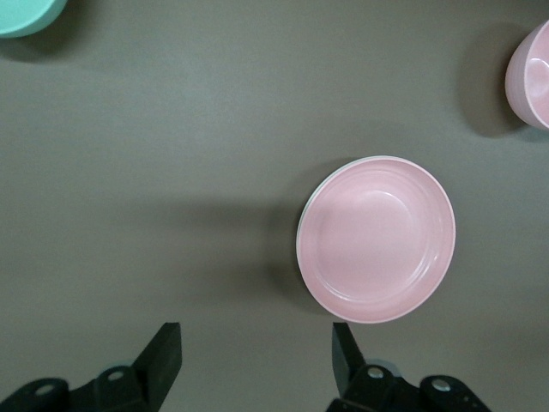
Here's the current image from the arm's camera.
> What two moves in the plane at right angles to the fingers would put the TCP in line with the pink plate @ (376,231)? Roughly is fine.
13 centimeters right and 1 centimeter up to line up with the pink plate.
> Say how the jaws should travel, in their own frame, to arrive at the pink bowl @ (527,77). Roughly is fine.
The hand-frame displacement from the fingertips to the pink bowl @ (527,77) is 28 centimeters right, 19 centimeters up and 22 centimeters forward.
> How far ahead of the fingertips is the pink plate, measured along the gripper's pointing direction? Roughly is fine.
24 centimeters more.
